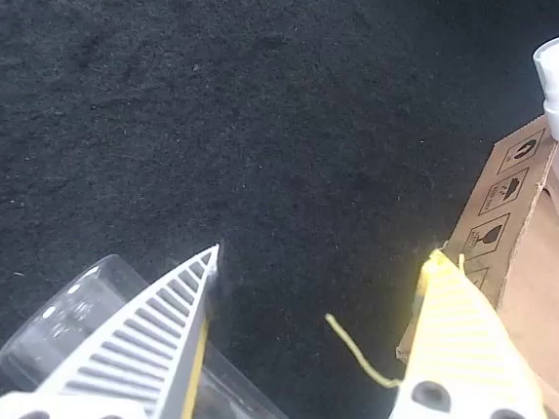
> how far between the spot at (371, 129) and the spot at (134, 56)
a: 119 mm b: 64 mm
a
> how far between the spot at (105, 242) and the spot at (471, 134)
a: 330 mm b: 202 mm c: 123 mm d: 541 mm
b
> how far between the spot at (260, 172) and the spot at (157, 225)
a: 33 mm b: 51 mm
b
> Okay, how far behind the spot at (260, 172) does the spot at (471, 134) sit?
a: 58 mm b: 101 mm
a
> Checking: how far is the spot at (371, 129) from my camera right now?
a: 226 mm b: 117 mm
a
> Find the distance between the spot at (105, 242) and the camera.
a: 79 mm b: 161 mm
b
> Check if the spot at (134, 56) is closer to camera than the spot at (15, 267).
a: No b: Yes
a
> What's the distance to the spot at (157, 225) from the camera position?
a: 59 mm b: 100 mm c: 35 mm d: 170 mm
d
